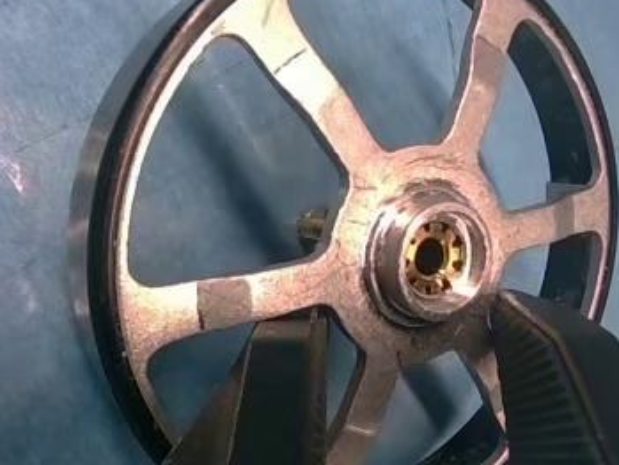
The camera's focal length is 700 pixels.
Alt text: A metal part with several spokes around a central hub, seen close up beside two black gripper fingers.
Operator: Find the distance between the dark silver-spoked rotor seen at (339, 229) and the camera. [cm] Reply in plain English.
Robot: The camera is 9.3 cm from the dark silver-spoked rotor seen at (339, 229).
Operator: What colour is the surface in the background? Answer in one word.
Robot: Blue
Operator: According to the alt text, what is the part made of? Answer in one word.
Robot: Metal
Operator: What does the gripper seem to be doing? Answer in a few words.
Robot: Gripping or handling a spoked wheel
